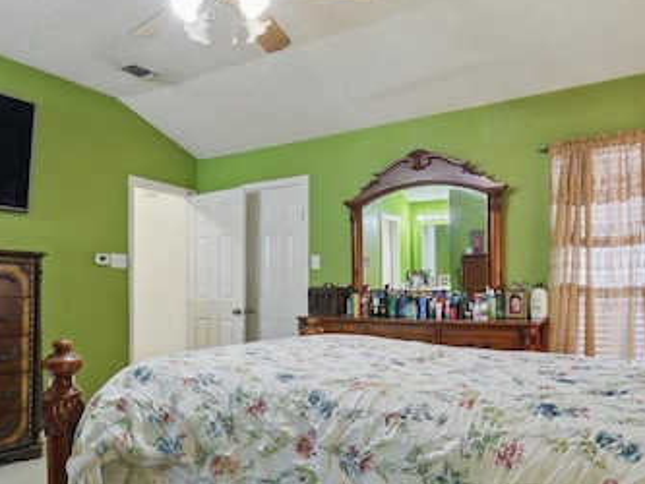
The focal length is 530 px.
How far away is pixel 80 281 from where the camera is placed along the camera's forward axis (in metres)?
4.09

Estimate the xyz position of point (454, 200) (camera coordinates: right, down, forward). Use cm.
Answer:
(96, -29, 429)

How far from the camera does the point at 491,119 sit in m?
4.23

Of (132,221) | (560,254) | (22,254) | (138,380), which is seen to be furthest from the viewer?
(132,221)

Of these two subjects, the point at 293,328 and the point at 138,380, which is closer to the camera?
the point at 138,380

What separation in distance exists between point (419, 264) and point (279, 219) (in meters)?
1.37

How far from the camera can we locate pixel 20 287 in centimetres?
314

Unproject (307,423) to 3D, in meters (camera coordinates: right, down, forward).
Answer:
(-0.04, 0.44, 1.26)

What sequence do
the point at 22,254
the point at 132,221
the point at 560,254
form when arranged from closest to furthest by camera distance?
1. the point at 22,254
2. the point at 560,254
3. the point at 132,221

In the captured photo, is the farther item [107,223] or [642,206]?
[107,223]

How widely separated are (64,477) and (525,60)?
3.64 m

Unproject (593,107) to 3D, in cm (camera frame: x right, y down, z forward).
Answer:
(176, -87, 396)

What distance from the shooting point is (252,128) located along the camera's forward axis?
15.9ft

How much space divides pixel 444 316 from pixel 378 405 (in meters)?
3.00

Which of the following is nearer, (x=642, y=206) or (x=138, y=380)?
(x=138, y=380)

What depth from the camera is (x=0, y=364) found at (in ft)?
9.74

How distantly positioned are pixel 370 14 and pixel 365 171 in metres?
1.42

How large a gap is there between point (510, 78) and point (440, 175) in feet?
2.55

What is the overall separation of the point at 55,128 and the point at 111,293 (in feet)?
4.57

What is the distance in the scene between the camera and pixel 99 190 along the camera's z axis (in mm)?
4317

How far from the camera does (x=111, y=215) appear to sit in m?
4.40

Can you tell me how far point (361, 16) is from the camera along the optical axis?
3.47 m

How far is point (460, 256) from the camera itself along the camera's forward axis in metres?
4.20
